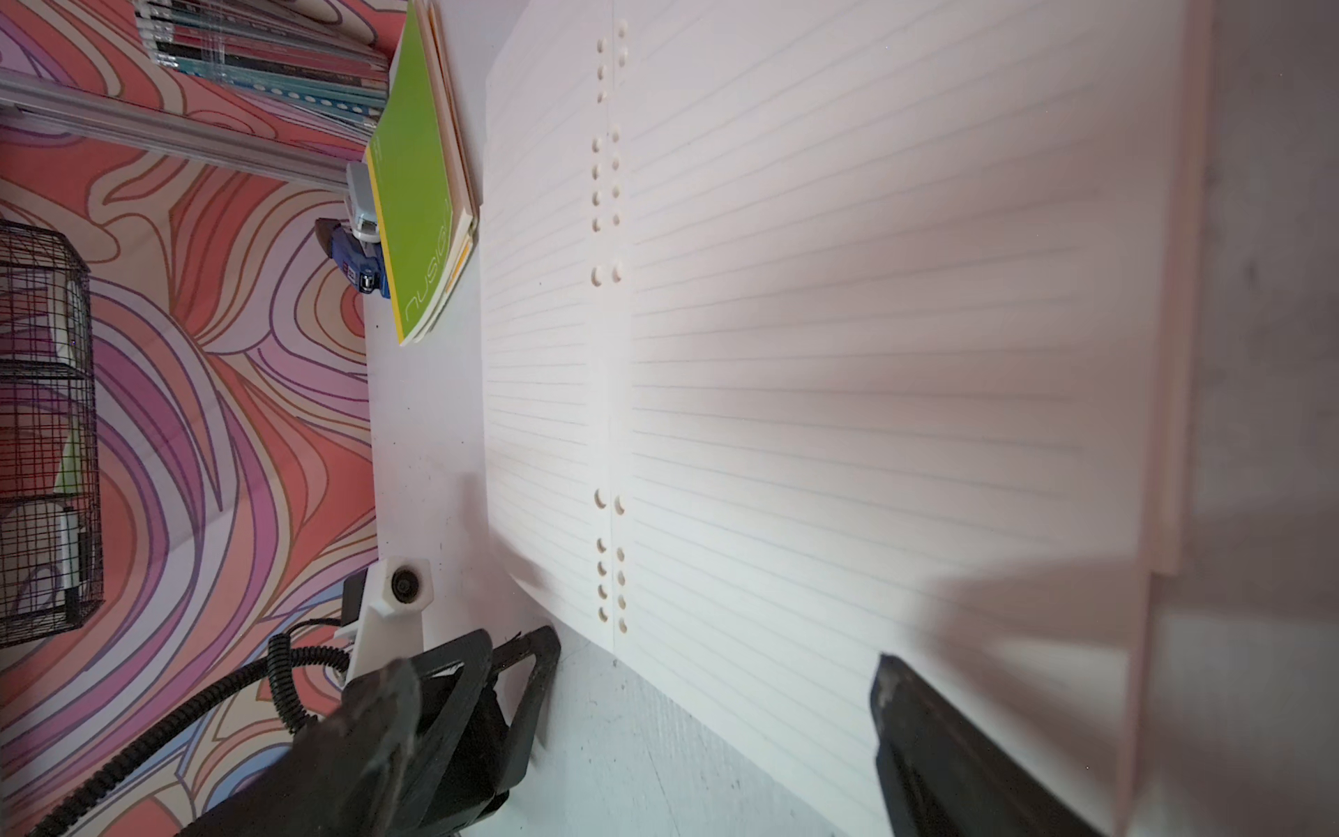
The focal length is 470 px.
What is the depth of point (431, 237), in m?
0.356
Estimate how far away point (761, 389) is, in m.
0.139
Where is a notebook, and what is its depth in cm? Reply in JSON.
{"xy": [839, 224], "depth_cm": 11.7}
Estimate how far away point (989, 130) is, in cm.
9.3
